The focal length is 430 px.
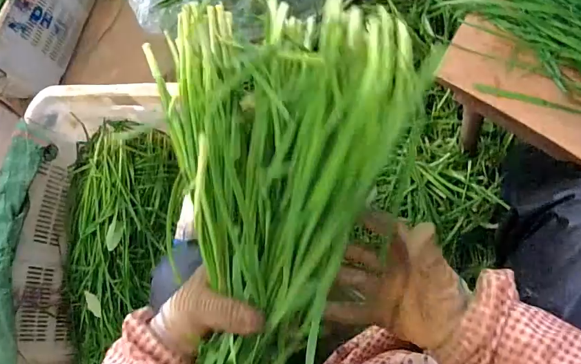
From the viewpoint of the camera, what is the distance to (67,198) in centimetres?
87.2

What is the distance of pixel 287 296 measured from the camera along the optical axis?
12.23 inches

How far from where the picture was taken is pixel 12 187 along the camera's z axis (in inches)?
27.93

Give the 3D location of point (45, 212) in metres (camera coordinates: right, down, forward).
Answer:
(-0.542, 0.066, 0.821)

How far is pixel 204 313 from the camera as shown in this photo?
12.53 inches

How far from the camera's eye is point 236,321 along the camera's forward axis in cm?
30.9

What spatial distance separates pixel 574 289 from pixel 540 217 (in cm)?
9.3

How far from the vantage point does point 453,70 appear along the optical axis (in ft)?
1.51

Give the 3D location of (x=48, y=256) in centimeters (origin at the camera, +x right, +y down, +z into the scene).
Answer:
(-55.3, 16.8, 84.2)

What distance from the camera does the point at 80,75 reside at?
127.5 cm

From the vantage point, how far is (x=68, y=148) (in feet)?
2.91

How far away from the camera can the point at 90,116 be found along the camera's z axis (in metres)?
0.82

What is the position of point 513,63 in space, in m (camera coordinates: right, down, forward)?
(0.266, -0.143, 0.443)
